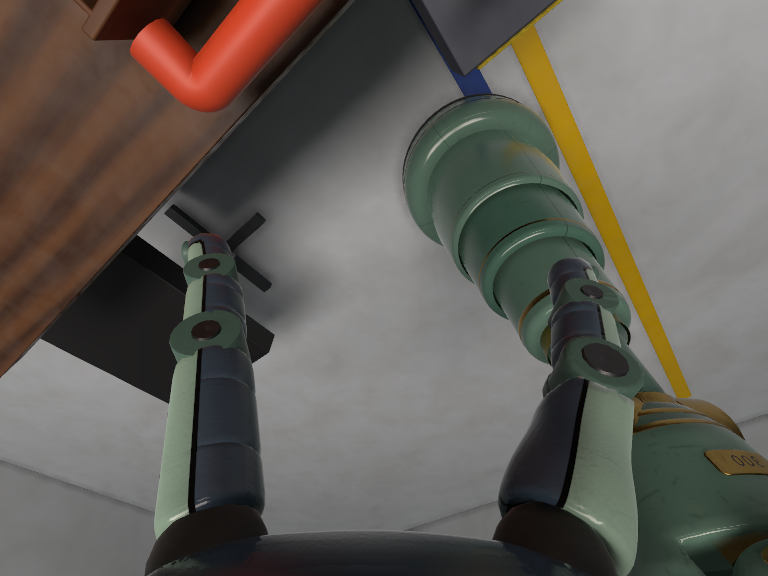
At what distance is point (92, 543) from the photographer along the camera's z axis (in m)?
2.40

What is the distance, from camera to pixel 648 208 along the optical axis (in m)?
1.29

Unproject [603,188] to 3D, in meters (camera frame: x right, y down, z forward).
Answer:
(0.783, -0.355, 1.234)

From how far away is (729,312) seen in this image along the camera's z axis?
1.60 meters

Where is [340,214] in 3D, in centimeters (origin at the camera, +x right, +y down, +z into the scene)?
(-16.1, -27.2, 128.2)

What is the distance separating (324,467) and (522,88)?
2.43m

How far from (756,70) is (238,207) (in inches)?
66.66

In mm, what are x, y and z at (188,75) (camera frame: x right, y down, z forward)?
(-156, -170, 277)

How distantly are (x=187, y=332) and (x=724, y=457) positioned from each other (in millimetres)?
447

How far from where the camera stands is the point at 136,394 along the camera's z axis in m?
1.89

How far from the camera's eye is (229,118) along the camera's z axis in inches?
15.23

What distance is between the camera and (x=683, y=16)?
3.127 ft

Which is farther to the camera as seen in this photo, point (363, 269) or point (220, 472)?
point (363, 269)

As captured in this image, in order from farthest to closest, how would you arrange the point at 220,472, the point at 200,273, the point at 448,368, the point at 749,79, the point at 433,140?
the point at 448,368, the point at 749,79, the point at 433,140, the point at 200,273, the point at 220,472

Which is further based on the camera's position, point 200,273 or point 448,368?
point 448,368

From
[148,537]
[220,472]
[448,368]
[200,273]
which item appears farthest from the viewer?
[148,537]

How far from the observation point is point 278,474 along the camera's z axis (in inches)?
95.96

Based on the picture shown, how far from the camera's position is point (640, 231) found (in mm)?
1345

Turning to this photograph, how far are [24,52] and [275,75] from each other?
0.25 m

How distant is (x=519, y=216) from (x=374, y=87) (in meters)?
0.67

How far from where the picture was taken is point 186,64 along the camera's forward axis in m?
0.28

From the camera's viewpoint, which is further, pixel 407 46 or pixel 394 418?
pixel 394 418

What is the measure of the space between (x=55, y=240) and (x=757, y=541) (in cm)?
81.8
